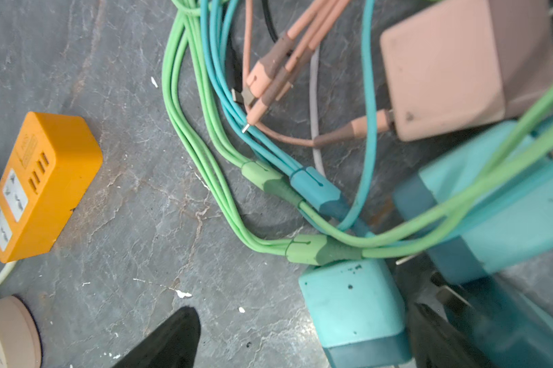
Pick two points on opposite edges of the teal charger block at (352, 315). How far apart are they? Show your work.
True size: about 4.0 cm
Edge pixels: (313, 322), (404, 307)
Size in pixels = sqrt((404 - 313)^2 + (322 - 307)^2) = 92 px
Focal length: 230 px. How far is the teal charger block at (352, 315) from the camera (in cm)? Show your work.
Distance from the camera = focal length * true size / size in pixels = 230 * 4.0 / 92 = 10.0 cm
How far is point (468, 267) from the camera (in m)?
0.08
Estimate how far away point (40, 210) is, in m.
0.20
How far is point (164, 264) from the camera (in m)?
0.18
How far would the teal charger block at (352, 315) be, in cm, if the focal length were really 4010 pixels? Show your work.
Distance from the camera = focal length * true size / size in pixels = 4010 * 4.0 / 92 = 174.3 cm
